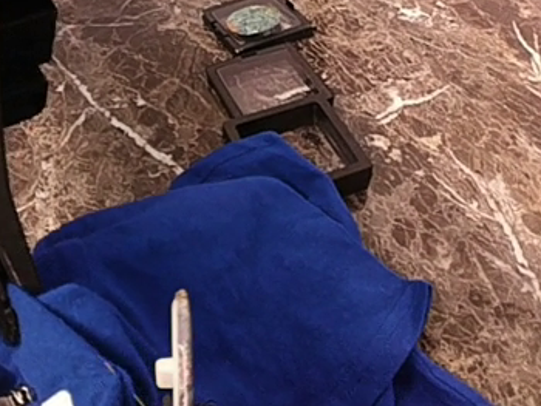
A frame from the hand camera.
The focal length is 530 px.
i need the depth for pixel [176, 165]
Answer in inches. 12.9 in.
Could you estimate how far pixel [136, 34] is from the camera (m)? 0.418 m.
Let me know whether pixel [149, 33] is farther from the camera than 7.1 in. Yep.
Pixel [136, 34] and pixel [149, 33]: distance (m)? 0.011 m.
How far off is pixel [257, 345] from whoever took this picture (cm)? 22.2 cm.
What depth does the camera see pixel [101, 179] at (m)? 0.322 m.
